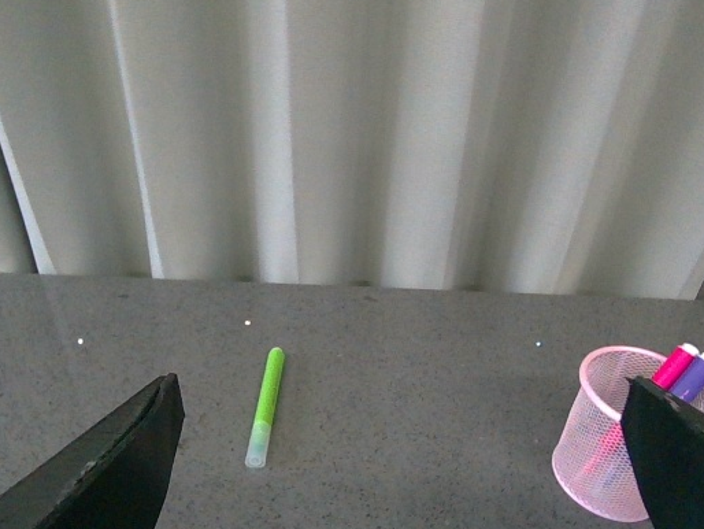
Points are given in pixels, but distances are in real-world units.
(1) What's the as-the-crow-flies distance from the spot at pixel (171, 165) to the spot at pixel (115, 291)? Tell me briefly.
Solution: Roughly 16.3 centimetres.
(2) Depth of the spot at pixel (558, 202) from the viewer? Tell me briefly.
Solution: I'd say 60.4 centimetres.
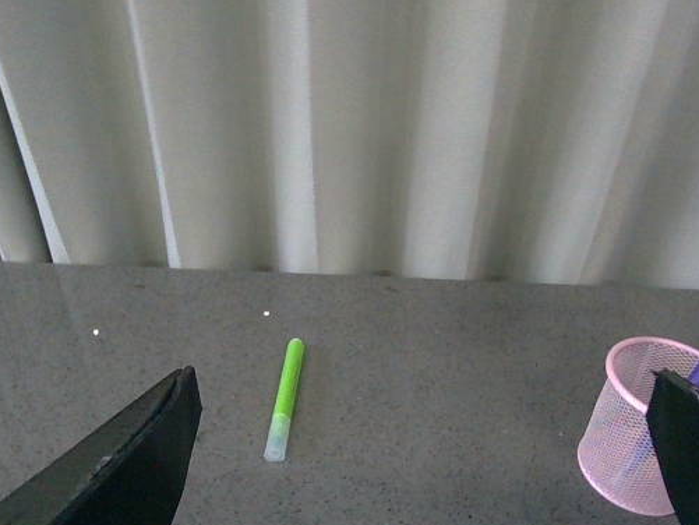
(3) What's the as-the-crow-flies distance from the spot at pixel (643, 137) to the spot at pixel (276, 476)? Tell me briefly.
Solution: Roughly 50.0 centimetres.
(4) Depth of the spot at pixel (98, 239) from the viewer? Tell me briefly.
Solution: I'd say 66.7 centimetres.
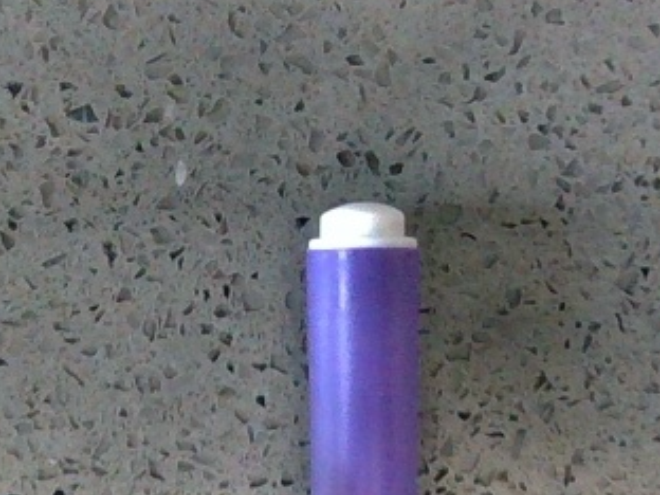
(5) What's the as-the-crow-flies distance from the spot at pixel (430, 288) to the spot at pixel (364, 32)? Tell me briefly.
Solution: Roughly 3.9 centimetres.
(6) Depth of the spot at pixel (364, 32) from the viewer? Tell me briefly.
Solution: I'd say 12.9 centimetres.
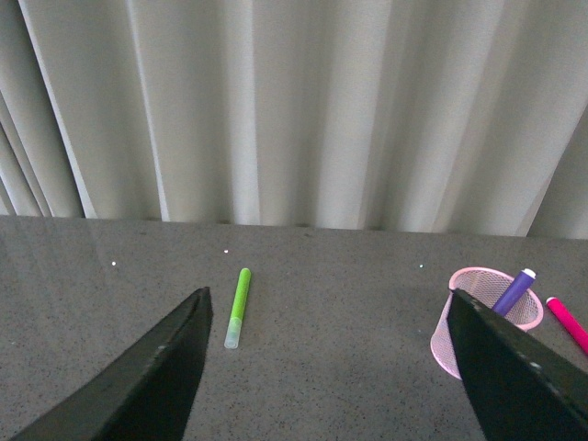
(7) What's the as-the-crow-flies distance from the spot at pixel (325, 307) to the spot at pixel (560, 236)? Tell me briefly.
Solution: Roughly 52.2 centimetres.
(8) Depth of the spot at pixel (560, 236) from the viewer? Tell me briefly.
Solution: I'd say 69.8 centimetres.
